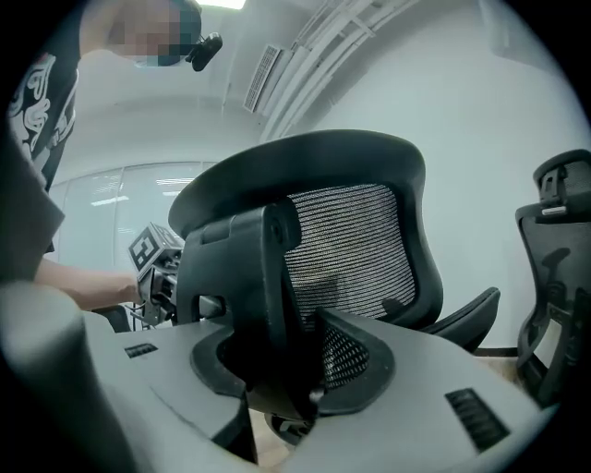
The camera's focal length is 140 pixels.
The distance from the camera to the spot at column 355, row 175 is 10 centimeters.
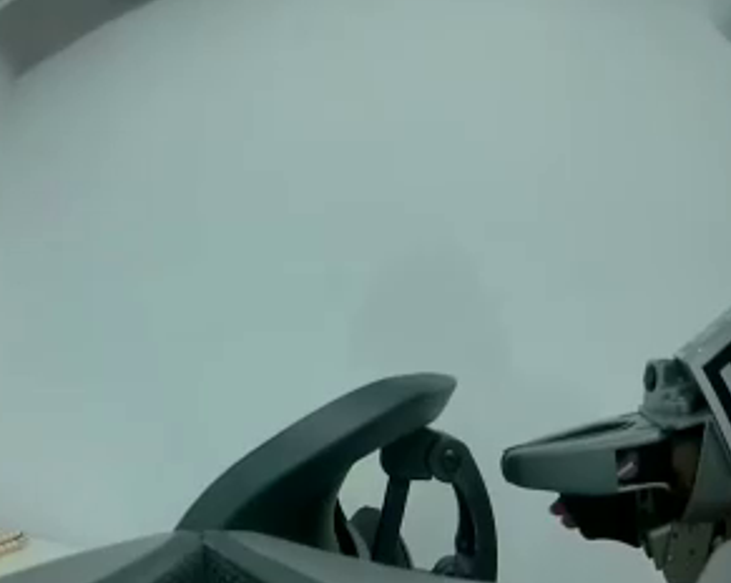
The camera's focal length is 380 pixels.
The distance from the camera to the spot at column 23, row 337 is 79 centimeters.
